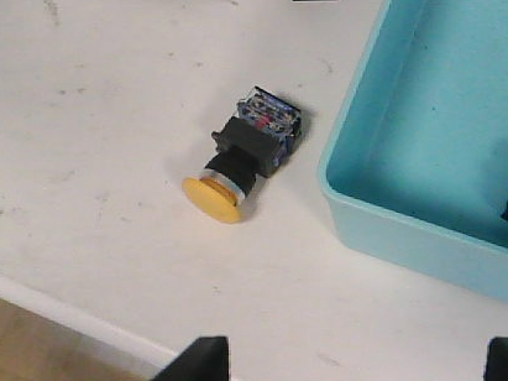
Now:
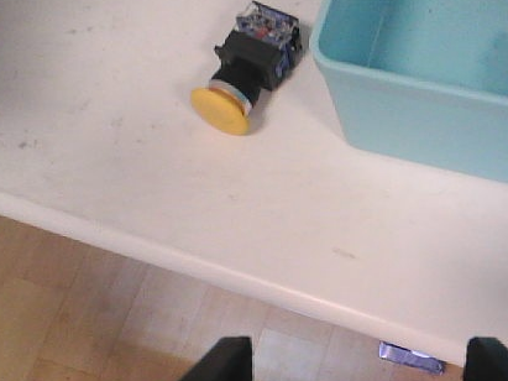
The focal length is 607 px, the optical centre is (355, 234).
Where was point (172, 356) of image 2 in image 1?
[129, 374]
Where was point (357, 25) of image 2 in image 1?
[362, 131]
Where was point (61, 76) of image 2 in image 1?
[46, 139]
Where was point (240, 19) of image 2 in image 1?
[241, 105]
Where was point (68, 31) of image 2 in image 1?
[57, 91]
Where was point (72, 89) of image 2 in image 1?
[56, 156]
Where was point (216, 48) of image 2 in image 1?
[214, 134]
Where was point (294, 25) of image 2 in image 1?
[297, 116]
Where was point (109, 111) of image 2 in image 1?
[94, 184]
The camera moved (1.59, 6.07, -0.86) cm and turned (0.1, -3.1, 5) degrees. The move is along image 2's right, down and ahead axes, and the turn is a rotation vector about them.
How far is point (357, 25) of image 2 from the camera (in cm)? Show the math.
In image 1: (362, 131)
Lens distortion: small
Corrected for the turn = (362, 131) rotated by (-0.1, 3.1, -5) degrees = (386, 130)
Disparity in y = 130 - 25 = 105 px
Pixels from centre = 130 - 234 = -104 px
Depth = (focal length · move down - pixels from centre · move ahead) / disparity = (607 · 6.07 - (-104) · (-0.86)) / 105 = (3684.49 - 89.44) / 105 = 3595.05 / 105 = 34.2 cm
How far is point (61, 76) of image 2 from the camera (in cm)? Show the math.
In image 1: (46, 139)
Lens distortion: small
Corrected for the turn = (46, 139) rotated by (-0.1, 3.1, -5) degrees = (80, 168)
Disparity in y = 168 - 76 = 92 px
Pixels from centre = 168 - 234 = -66 px
Depth = (focal length · move down - pixels from centre · move ahead) / disparity = (607 · 6.07 - (-66) · (-0.86)) / 92 = (3684.49 - 56.76) / 92 = 3627.73 / 92 = 39.4 cm
